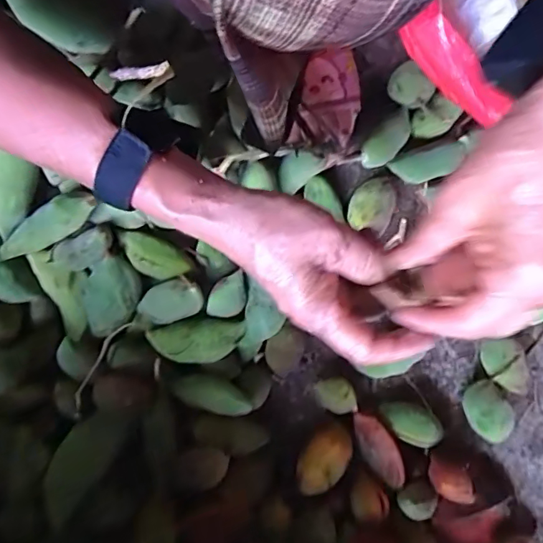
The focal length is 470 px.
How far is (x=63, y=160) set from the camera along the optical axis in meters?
0.269

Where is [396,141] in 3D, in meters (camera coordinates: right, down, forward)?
(0.115, -0.119, 0.432)

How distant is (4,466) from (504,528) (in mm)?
414

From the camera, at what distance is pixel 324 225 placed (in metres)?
0.259

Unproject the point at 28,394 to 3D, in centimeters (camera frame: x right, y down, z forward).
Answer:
(-20.7, 10.5, 40.7)

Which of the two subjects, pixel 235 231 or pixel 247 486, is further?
pixel 247 486

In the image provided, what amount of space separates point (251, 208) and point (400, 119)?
23.3 cm

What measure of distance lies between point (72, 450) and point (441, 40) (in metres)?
0.431

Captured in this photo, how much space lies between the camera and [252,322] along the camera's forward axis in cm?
39.5

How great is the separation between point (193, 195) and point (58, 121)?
8.3 cm

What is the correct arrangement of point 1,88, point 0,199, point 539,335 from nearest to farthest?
point 1,88 → point 0,199 → point 539,335

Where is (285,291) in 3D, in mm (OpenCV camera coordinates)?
(8, 11, 265)

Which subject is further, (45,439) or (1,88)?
(45,439)

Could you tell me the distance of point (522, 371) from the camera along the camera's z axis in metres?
0.394

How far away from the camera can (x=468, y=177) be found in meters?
0.219

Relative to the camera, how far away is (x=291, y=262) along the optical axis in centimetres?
25.7

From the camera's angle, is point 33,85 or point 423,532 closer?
point 33,85

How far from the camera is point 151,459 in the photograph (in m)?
0.404

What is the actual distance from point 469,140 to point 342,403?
26.3cm

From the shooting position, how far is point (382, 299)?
0.276 meters

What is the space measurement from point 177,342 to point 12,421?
0.522 feet

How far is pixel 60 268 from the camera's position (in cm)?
41.1

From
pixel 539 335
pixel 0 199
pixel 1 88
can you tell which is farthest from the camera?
pixel 539 335
